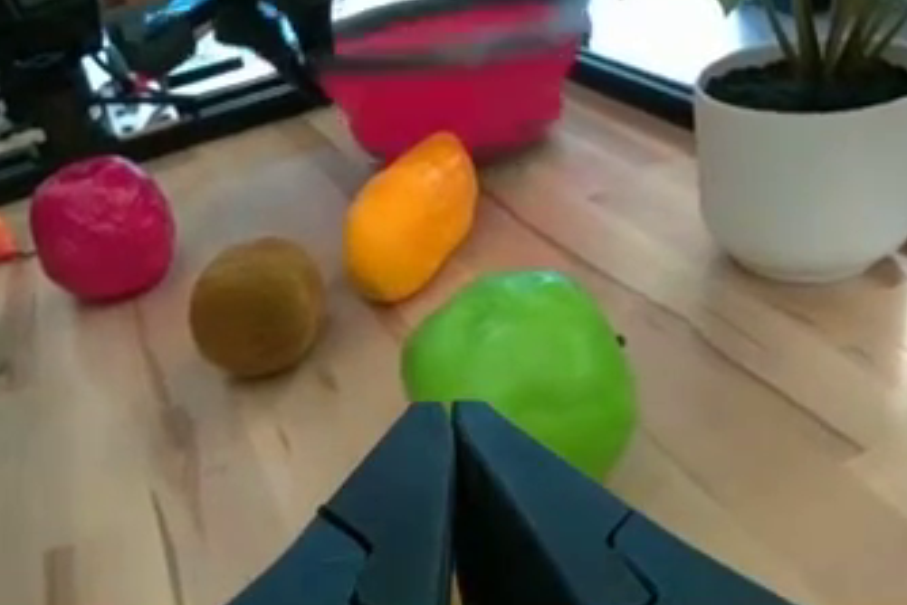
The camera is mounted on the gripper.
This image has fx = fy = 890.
> If the robot shifts sideways to the camera's left, does it go away from or toward the brown kiwi?
toward
> If x increases rightward in the image, is the image x of the brown kiwi minus the image x of the green ball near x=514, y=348 negative or positive?
negative
